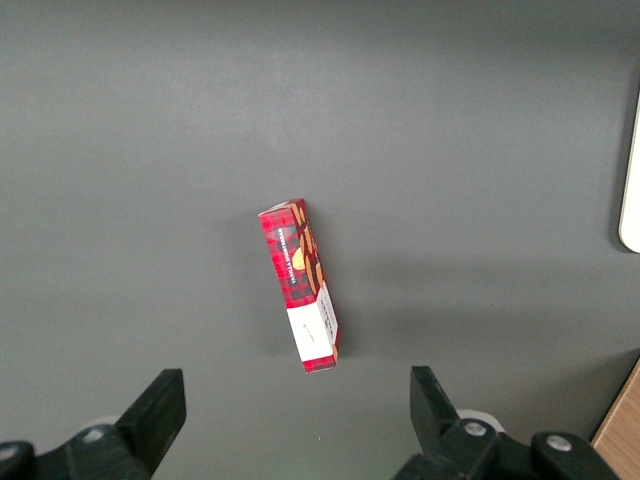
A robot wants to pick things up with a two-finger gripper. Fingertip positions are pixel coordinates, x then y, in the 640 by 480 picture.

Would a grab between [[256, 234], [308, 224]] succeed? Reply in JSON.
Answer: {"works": false, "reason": "off_balance"}

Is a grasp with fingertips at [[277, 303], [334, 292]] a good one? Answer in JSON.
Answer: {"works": true}

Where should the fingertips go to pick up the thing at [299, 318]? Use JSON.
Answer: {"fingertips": [[271, 293], [333, 282]]}

